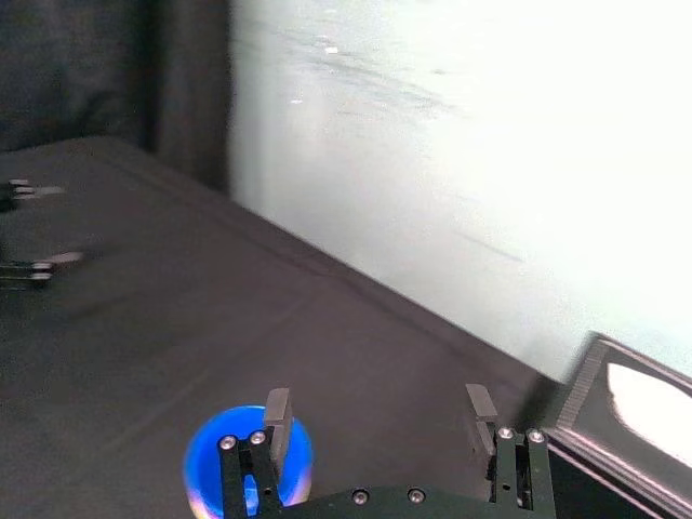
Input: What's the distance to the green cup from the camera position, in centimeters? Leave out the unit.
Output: Not visible
Input: Locate a blue cup and estimate the distance from the camera (centimeters).
Output: (202, 468), 24.3 cm
